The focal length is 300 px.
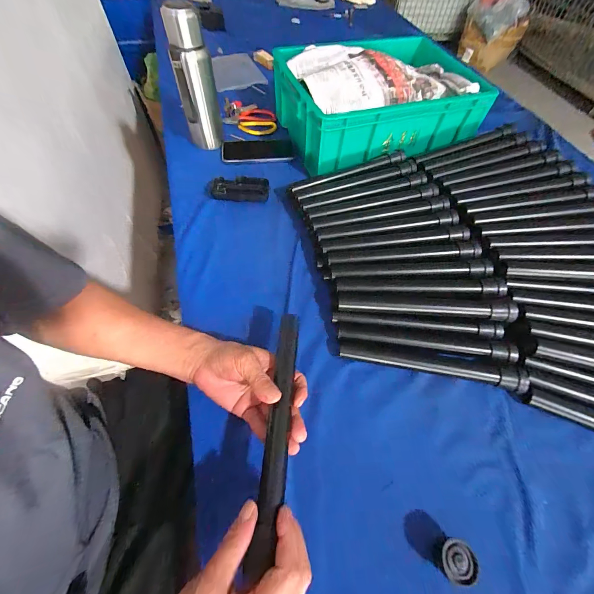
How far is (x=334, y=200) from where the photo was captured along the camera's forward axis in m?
0.530

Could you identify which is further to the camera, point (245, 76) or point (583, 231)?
point (245, 76)

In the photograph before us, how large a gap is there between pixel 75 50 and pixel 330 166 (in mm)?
1010

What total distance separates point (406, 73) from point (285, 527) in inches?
31.07

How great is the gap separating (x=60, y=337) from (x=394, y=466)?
423 mm

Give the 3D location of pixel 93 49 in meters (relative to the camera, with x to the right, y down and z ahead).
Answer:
(-0.705, -0.868, 1.009)

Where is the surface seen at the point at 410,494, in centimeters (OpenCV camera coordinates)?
(13.1, 22.3, 35.1)

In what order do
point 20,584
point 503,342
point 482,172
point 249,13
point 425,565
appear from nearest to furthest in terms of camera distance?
1. point 20,584
2. point 425,565
3. point 503,342
4. point 482,172
5. point 249,13

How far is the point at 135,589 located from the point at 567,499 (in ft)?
1.641

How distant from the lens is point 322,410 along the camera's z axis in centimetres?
39.2

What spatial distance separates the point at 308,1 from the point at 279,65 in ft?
2.882

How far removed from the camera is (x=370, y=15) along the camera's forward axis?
44.02 inches

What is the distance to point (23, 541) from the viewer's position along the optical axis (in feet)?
0.885

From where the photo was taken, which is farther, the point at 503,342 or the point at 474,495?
the point at 503,342

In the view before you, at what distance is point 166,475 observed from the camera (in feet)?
1.463

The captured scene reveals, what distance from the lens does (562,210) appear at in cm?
47.9

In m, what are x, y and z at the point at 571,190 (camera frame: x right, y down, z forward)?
(0.487, -0.190, 0.495)

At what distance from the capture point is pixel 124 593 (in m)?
0.367

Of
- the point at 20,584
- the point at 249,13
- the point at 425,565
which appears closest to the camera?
the point at 20,584

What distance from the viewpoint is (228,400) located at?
0.374 metres

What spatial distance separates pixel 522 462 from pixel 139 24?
1.822 m

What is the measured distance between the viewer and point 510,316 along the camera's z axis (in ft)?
1.335

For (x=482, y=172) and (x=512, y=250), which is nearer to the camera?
(x=512, y=250)
